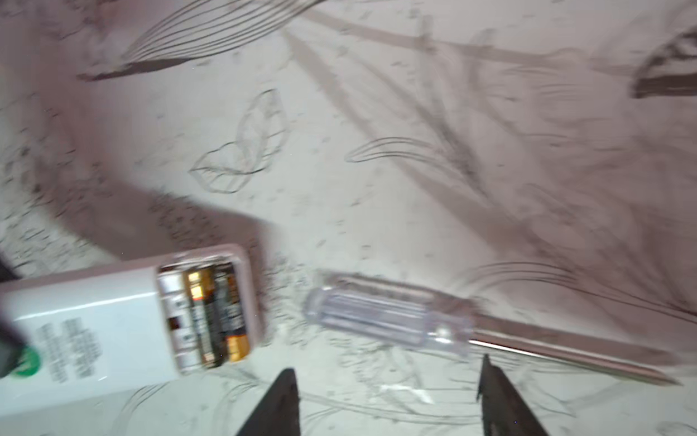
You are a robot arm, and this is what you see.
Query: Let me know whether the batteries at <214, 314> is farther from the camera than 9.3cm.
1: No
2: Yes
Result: 2
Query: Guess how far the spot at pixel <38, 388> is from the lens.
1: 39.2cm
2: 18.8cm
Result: 2
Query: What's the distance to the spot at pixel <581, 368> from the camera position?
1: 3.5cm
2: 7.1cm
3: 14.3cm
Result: 3
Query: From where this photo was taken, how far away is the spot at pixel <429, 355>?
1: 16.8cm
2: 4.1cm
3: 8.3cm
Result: 1
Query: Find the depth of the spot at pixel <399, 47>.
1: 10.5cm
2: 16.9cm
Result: 2
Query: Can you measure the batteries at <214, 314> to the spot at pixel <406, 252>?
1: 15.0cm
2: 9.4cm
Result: 2
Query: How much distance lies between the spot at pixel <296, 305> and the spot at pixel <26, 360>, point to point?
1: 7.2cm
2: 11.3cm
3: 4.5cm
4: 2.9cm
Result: 2
